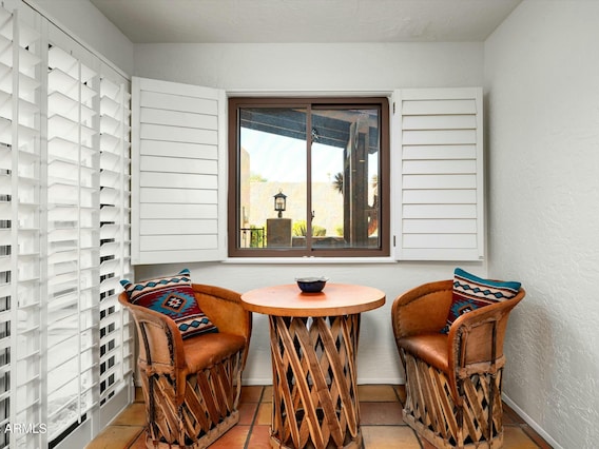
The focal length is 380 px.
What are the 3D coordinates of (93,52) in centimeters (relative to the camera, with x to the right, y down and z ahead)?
(-119, -100, 225)

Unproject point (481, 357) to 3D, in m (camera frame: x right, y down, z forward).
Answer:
(0.94, 0.69, 1.95)

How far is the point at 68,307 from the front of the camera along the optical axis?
1976mm

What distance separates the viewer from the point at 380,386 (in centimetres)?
284

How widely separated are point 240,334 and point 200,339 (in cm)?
26

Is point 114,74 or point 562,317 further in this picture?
point 114,74

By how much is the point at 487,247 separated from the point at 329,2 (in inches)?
79.5

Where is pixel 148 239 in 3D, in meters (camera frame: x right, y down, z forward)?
(-1.04, 0.11, 2.67)

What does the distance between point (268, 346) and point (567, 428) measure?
1.88m

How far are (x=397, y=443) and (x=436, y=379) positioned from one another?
0.43 meters

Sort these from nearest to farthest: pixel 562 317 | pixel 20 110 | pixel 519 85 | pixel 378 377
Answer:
pixel 20 110 < pixel 562 317 < pixel 519 85 < pixel 378 377

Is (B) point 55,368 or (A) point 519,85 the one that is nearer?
(B) point 55,368

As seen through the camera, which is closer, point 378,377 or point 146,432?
point 146,432

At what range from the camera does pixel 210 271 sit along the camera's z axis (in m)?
2.92

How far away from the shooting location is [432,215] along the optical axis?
2777 millimetres

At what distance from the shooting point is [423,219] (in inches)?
110

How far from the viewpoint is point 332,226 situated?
10.0 ft

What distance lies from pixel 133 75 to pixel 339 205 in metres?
1.86

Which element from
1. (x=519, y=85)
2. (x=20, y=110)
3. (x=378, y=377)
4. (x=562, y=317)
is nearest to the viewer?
(x=20, y=110)

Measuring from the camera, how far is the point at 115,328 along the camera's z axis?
2470 mm

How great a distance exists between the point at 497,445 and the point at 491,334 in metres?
0.60

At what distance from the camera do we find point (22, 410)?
5.43 feet

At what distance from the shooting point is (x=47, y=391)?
6.02 feet
